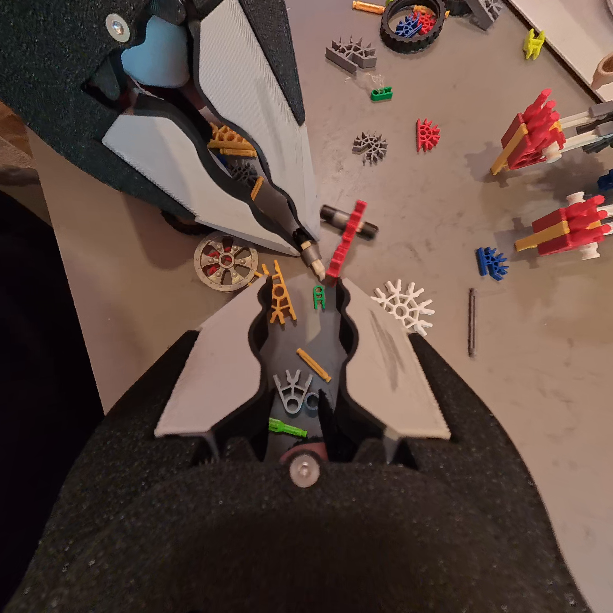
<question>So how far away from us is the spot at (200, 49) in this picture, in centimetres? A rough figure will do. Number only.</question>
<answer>8</answer>
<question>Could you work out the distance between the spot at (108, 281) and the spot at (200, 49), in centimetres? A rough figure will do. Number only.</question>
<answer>14</answer>
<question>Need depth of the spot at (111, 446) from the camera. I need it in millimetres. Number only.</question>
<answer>59</answer>
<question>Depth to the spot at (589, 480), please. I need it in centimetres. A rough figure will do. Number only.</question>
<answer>13</answer>
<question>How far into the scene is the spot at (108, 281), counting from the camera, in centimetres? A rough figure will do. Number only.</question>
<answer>17</answer>
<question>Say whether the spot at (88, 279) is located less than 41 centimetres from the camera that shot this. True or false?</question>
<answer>true</answer>
